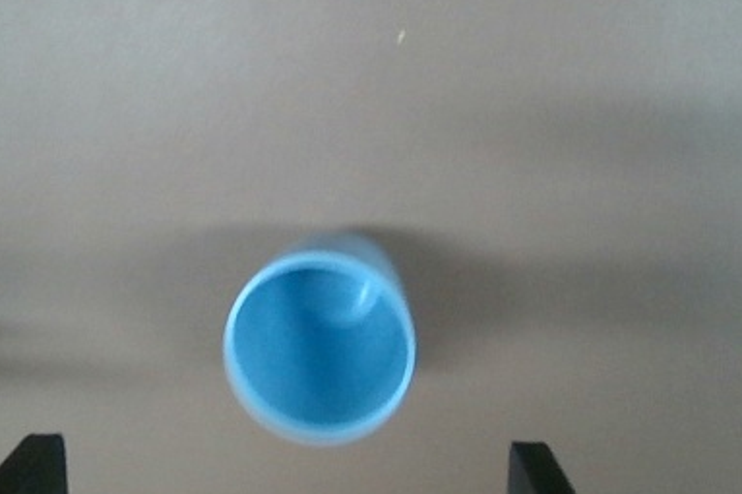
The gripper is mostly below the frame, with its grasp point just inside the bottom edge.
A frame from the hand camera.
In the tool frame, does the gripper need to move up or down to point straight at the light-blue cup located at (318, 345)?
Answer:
Down
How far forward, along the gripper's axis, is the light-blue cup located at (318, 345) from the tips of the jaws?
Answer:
Roughly 228mm
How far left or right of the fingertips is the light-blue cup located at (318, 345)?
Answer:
1mm right
